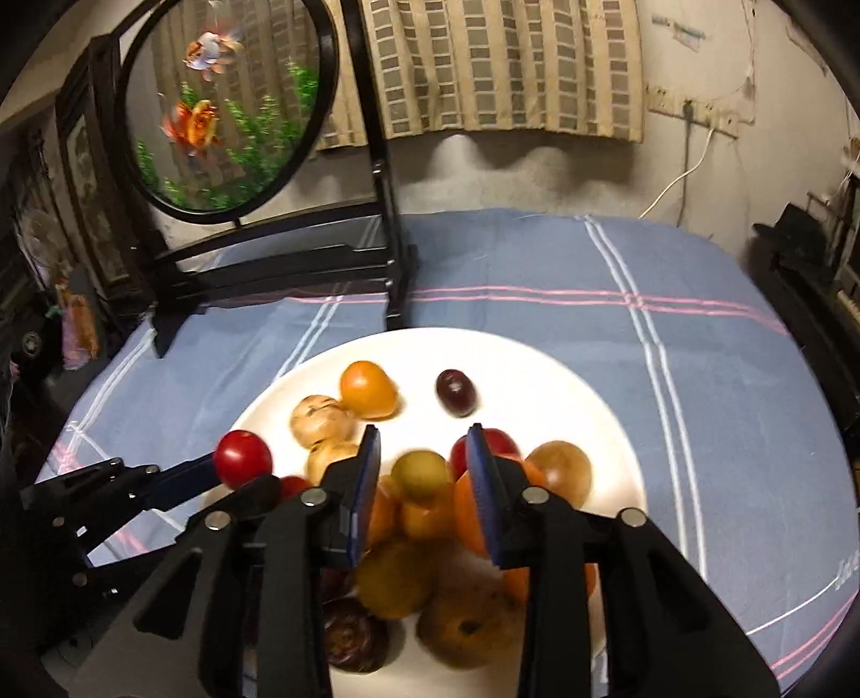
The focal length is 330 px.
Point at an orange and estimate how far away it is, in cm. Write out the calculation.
Position in the image: (368, 393)
Opposite edges: (340, 391), (396, 388)
Size in pixels = √((396 - 340)² + (391 - 388)²) = 56 px
Real size ≈ 3.6 cm
Depth = focal length × real size / size in pixels = 330 × 3.6 / 56 = 21.2 cm
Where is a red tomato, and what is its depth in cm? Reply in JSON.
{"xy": [243, 456], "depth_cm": 12.8}
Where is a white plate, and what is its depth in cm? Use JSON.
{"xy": [530, 396], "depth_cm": 20.2}
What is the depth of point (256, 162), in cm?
24.7
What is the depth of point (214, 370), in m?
0.28
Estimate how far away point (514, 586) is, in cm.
11.1
